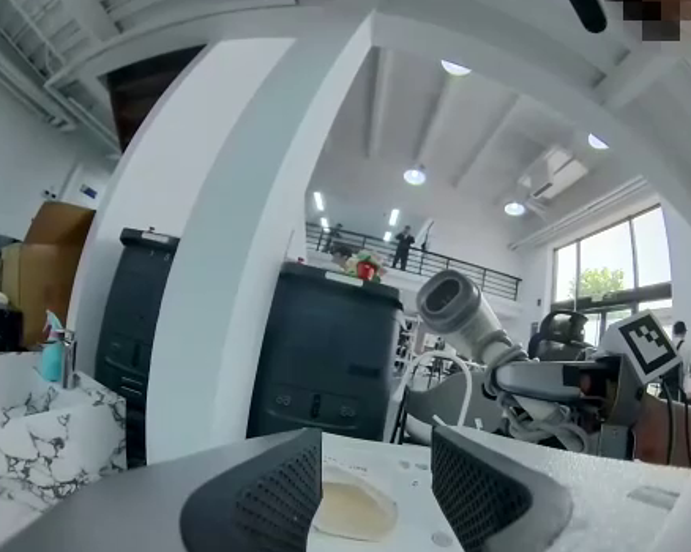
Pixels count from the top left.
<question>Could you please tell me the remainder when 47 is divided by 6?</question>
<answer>The remainder is 5.</answer>
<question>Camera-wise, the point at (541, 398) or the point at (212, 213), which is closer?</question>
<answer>The point at (541, 398).</answer>
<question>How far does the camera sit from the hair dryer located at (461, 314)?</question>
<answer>22.2 cm.</answer>
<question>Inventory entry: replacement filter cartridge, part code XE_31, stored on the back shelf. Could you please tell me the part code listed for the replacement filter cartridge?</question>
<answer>XE_31</answer>
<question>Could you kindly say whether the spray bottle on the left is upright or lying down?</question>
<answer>The spray bottle is standing upright.</answer>
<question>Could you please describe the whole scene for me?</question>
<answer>This is a wide-angle view of a bright, high-ceilinged indoor space with white walls, hanging lights and a railed upper level. Large dark cabinet-like units stand beside a pale pillar, with a marble-patterned surface on the left and mechanical equipment bearing a black-and-white square marker on the right. Two dark gripper fingers reach in over a white surface at the bottom.</answer>
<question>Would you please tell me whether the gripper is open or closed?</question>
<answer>The gripper is open.</answer>
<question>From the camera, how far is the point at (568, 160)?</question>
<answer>364.4 cm.</answer>
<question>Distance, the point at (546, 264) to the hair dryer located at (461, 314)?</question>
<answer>744.1 cm.</answer>
